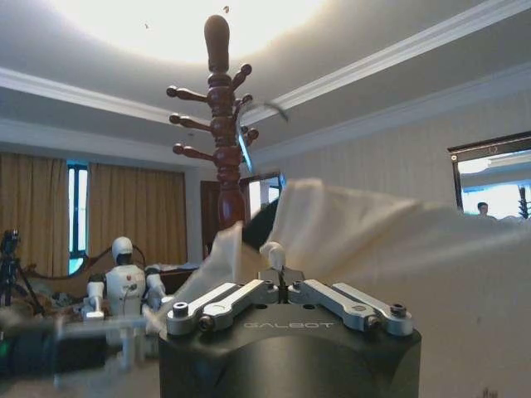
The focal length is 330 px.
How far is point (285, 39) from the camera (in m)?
2.511
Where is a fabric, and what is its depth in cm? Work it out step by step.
Position in the image: (34, 182)
Edges: (34, 157), (34, 263)
Size in the image = 263 − 157 = 106 px
Actual size ≈ 130.2 cm
Distance = focal length × actual size ÷ size in the image = 330 × 130.2 ÷ 106 = 405.3 cm
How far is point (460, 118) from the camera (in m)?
3.210
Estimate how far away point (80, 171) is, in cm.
438.6
